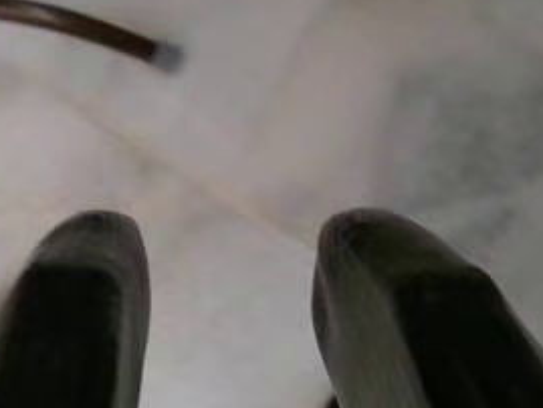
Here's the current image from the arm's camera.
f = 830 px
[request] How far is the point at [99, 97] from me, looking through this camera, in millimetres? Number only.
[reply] 759
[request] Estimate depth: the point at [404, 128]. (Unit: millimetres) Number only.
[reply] 744
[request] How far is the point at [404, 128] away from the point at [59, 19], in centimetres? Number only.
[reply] 31.8
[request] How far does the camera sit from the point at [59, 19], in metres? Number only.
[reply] 0.676
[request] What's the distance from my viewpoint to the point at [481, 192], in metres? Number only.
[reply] 0.721
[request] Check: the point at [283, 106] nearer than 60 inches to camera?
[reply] yes
